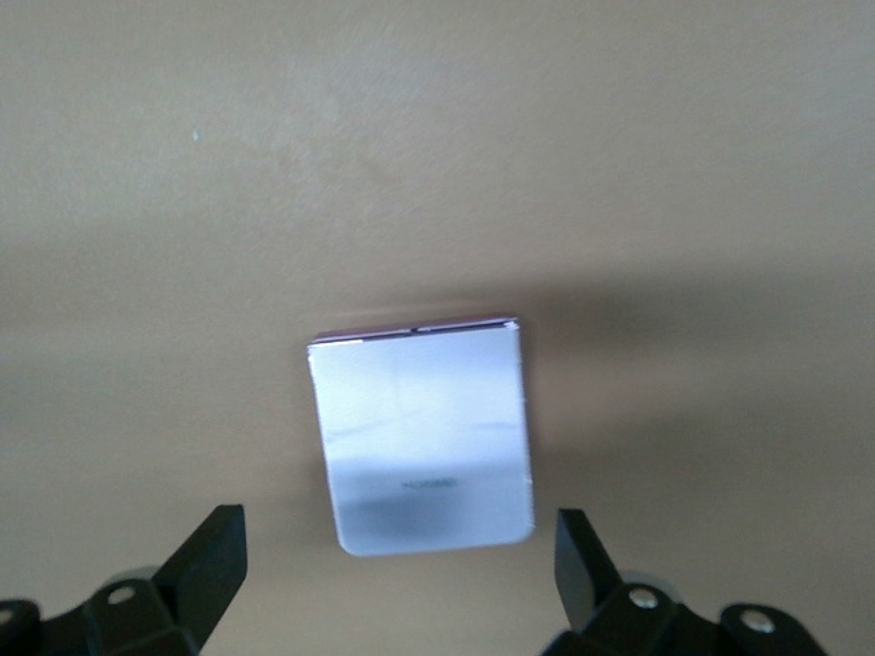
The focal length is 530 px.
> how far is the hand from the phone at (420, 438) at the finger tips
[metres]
The fingertips are 0.032 m from the phone at (420, 438).
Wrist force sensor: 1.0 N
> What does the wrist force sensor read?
1.0 N
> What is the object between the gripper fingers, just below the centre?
Phone
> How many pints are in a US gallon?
There are 8 US pints in a US gallon.
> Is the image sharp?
No, it's slightly blurry
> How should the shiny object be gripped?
Gently, by its sides
